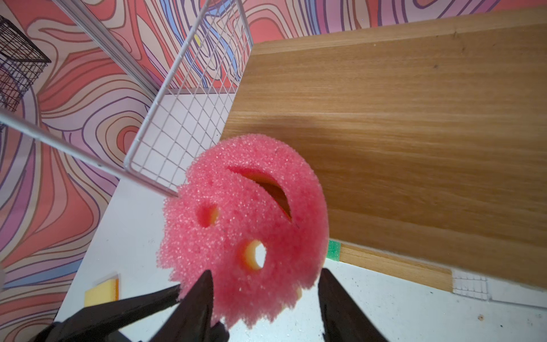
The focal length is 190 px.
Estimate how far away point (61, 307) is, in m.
0.456
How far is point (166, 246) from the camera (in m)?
0.122
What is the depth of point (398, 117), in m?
0.144
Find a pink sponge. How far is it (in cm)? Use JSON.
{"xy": [225, 214], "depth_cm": 11.8}
